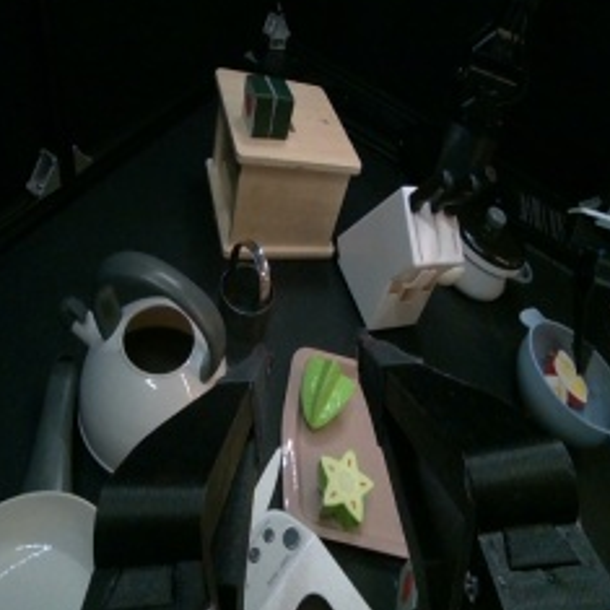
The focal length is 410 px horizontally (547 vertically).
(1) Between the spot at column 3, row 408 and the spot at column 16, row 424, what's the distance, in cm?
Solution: 1.8cm
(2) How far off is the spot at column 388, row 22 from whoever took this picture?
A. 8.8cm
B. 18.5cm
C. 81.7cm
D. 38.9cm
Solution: C. 81.7cm
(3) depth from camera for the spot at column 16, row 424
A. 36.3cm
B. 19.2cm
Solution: A. 36.3cm
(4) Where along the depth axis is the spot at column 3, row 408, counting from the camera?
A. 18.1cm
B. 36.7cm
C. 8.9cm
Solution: B. 36.7cm
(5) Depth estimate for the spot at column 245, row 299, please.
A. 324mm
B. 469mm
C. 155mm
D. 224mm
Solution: B. 469mm
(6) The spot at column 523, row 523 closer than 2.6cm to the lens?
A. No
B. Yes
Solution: A. No
